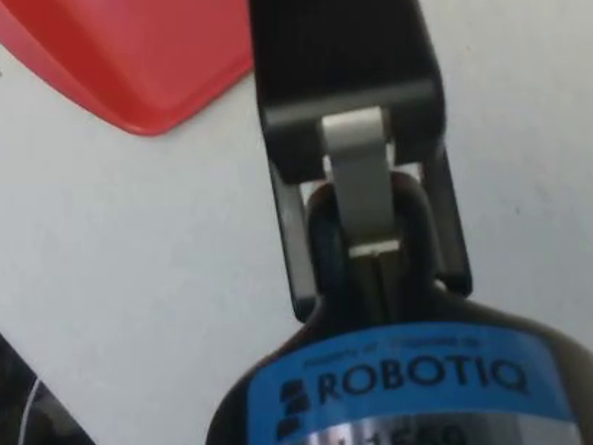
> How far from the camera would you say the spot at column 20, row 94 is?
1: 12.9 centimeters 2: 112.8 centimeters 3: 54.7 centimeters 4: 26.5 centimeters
3: 54.7 centimeters
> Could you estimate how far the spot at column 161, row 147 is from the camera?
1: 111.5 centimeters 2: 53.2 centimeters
2: 53.2 centimeters
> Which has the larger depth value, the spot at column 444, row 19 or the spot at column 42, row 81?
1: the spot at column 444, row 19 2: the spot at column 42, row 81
2: the spot at column 42, row 81
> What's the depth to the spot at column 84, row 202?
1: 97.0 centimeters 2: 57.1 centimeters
2: 57.1 centimeters
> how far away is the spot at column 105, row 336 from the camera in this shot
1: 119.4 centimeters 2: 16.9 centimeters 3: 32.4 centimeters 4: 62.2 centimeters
4: 62.2 centimeters
